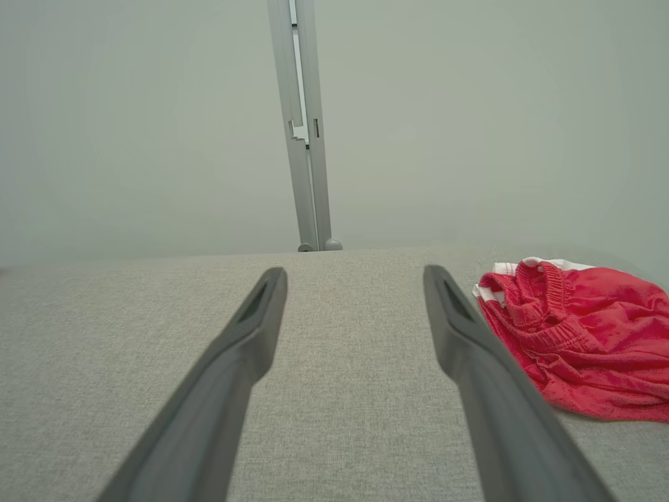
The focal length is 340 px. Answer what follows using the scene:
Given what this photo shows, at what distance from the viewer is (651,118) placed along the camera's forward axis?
0.583 meters

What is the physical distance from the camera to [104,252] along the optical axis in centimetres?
75.6

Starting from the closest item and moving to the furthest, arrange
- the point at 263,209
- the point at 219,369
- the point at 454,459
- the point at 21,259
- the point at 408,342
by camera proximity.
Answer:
the point at 219,369, the point at 454,459, the point at 408,342, the point at 263,209, the point at 21,259

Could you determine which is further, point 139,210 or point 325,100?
point 139,210

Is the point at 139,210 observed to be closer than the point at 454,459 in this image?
No

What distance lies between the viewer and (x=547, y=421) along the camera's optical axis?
0.059 meters

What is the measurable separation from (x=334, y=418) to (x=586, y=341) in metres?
0.180

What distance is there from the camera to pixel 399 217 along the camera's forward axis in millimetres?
689

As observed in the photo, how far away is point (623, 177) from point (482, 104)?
1.039ft

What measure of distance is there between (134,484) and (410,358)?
245 mm

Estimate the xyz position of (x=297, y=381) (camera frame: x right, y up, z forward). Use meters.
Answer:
(-0.028, -0.097, 0.258)

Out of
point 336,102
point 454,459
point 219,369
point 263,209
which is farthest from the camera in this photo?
point 263,209

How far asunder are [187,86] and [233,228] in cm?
27.3

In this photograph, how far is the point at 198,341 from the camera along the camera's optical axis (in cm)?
30.0

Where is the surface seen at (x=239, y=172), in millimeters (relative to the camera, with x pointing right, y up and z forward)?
(-183, 151, 665)

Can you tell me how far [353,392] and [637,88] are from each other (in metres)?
0.715

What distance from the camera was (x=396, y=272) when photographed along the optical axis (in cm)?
39.1

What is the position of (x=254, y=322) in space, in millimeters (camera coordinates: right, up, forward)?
(-20, -18, 85)

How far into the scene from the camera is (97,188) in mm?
694

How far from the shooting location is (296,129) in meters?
0.627

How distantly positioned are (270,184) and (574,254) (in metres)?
0.512

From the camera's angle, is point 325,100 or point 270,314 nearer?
point 270,314

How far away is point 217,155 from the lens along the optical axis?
65.3 cm
